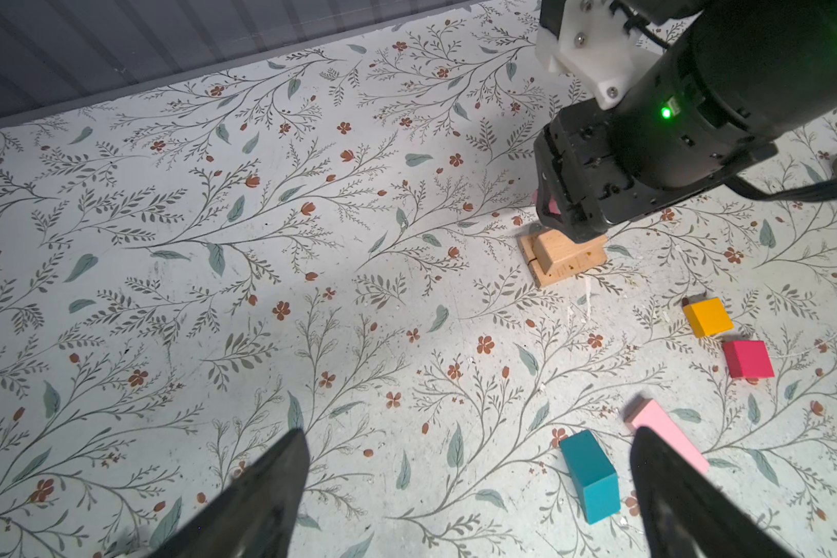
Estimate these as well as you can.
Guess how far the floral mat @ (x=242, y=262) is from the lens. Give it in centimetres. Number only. 35.2
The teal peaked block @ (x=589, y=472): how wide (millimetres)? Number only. 33
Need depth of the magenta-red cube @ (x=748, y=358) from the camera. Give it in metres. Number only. 0.312
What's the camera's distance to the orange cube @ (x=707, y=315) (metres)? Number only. 0.326
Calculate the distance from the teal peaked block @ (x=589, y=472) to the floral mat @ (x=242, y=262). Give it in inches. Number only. 14.4
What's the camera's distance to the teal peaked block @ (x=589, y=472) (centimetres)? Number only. 26.8
